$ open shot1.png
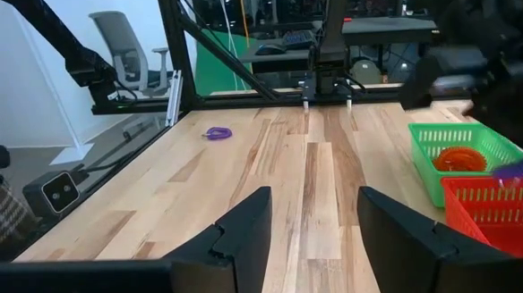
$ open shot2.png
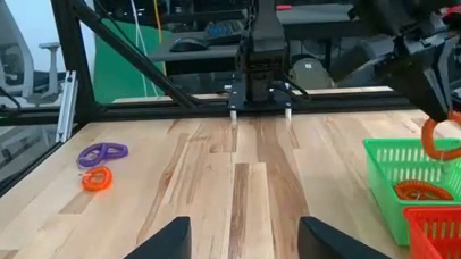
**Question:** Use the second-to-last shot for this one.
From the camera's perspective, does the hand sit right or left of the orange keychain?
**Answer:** left

